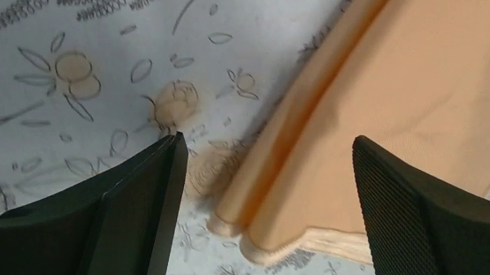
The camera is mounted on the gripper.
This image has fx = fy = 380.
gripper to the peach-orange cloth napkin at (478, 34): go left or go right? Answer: right
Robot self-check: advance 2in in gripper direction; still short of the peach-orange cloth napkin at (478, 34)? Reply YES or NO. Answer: YES
